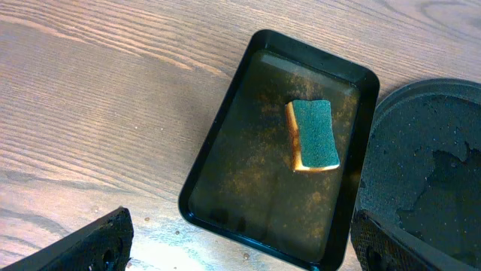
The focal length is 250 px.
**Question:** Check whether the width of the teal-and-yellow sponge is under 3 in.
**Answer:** yes

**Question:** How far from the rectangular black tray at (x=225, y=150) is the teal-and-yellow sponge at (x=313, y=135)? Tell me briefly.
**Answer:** It's about 4.4 in.

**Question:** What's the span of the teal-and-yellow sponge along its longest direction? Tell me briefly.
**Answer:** 3.6 in.

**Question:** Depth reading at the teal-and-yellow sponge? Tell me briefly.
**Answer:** Somewhere near 11.9 in.

